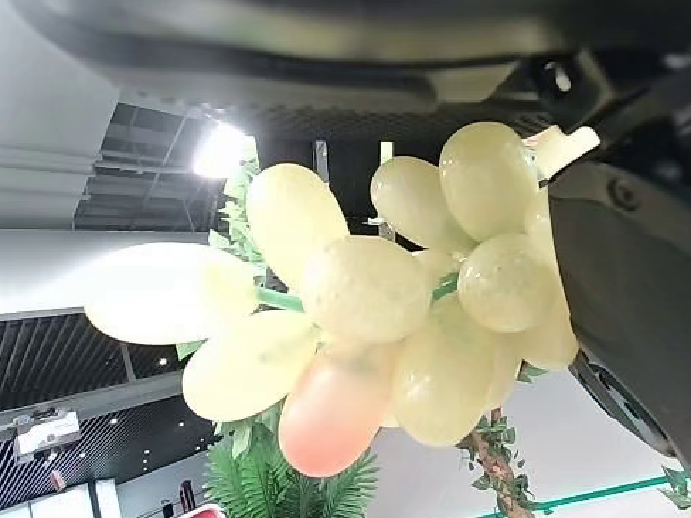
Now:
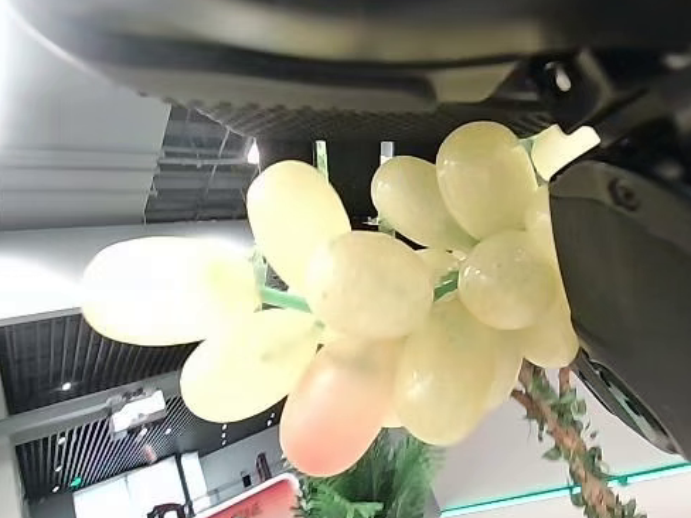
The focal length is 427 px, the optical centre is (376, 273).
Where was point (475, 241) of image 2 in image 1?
moved
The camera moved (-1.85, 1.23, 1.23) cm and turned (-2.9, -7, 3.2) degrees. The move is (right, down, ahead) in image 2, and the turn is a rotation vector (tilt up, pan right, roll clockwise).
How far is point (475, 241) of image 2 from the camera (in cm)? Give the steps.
In image 1: it moved, so can't triangulate
Depth ≈ 9.9 cm
